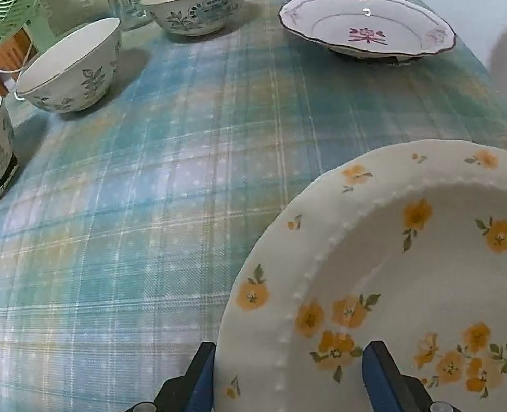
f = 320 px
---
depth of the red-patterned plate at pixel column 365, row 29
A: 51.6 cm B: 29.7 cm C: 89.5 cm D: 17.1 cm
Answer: B
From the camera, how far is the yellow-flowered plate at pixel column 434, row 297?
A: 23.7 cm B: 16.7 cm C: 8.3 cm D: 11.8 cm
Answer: D
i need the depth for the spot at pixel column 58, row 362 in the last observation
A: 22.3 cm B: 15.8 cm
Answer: B
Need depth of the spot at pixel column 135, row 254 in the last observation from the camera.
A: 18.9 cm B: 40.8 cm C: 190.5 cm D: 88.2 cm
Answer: A
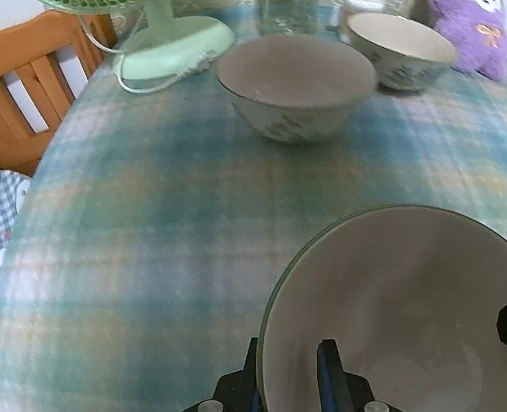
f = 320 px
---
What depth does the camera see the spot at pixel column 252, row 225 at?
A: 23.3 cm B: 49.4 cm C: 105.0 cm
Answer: A
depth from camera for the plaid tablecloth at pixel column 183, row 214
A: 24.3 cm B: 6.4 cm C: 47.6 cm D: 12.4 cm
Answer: A
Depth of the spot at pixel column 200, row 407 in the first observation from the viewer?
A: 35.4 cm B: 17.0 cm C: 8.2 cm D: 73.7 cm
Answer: C
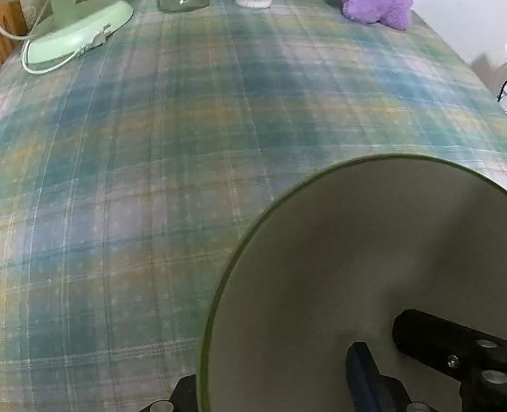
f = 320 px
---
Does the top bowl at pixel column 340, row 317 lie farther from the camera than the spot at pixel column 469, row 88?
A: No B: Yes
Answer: A
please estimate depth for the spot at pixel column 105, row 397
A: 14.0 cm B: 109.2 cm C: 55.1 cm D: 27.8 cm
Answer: A
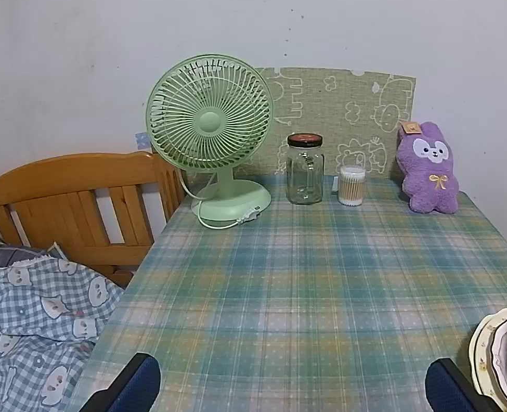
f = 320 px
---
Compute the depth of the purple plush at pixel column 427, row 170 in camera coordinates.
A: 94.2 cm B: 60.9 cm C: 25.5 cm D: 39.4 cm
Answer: B
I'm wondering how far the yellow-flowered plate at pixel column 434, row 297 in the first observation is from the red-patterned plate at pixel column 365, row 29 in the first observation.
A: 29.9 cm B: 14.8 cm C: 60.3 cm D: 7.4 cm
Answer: A
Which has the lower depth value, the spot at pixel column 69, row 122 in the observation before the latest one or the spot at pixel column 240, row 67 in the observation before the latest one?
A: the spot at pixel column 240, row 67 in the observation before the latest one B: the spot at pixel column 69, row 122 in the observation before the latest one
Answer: B
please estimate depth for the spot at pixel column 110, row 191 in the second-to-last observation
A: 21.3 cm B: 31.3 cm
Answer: A
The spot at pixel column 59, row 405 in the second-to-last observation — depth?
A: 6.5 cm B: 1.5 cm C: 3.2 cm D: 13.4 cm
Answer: D
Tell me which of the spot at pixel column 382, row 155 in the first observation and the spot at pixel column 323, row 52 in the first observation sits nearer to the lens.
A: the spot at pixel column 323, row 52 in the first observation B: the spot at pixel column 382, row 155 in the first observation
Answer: B
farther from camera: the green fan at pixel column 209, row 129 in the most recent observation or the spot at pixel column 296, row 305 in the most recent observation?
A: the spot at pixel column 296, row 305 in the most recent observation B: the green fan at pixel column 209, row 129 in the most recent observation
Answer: B
